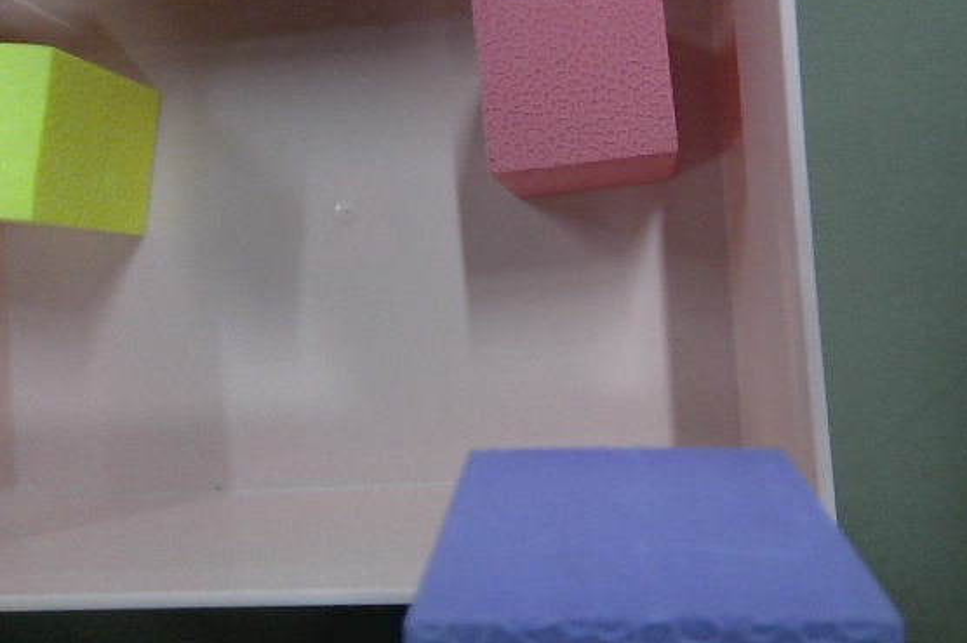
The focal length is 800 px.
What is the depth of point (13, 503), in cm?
33.7
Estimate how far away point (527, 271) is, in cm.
31.8
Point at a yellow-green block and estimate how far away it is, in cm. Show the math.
Position in the image: (79, 122)
Opposite edges: (63, 224), (81, 60)
Size in the image = sqrt((81 - 63)^2 + (224 - 60)^2) = 165 px
Physical size: about 6.0 cm
Distance from the camera = focal length * physical size / size in the image = 800 * 6.0 / 165 = 29.1 cm
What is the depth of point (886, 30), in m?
0.31
